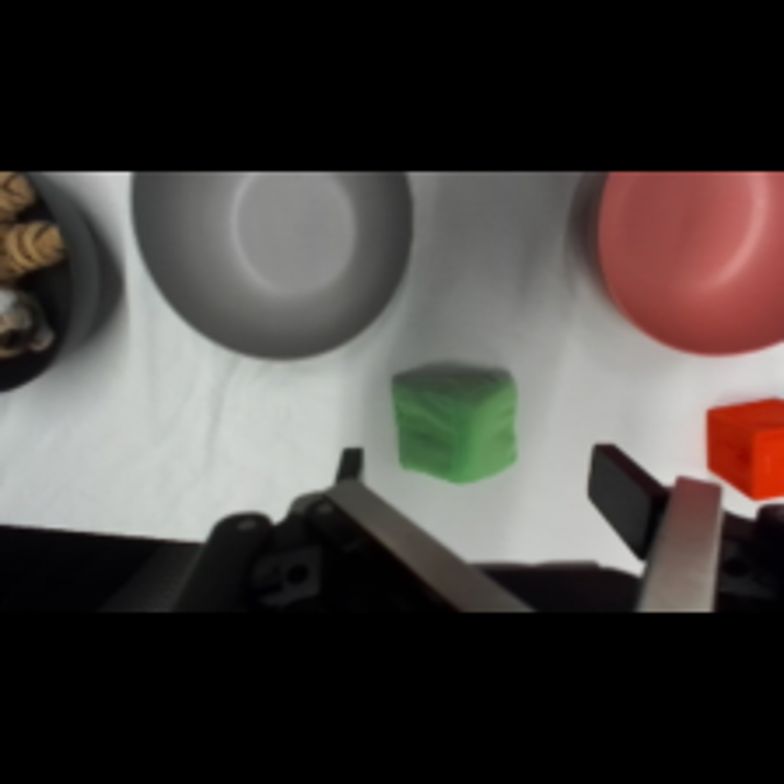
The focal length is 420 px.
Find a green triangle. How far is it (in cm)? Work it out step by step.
Position in the image: (456, 421)
Endpoints: (397, 423), (516, 423)
Size in the image = 516 - 397 = 119 px
Actual size: about 9.5 cm
Depth = focal length * actual size / size in the image = 420 * 9.5 / 119 = 33.5 cm
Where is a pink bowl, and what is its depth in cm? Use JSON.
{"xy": [691, 264], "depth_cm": 31.1}
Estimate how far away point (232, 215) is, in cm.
31.3
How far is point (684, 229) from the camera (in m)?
0.304
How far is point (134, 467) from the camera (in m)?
0.382
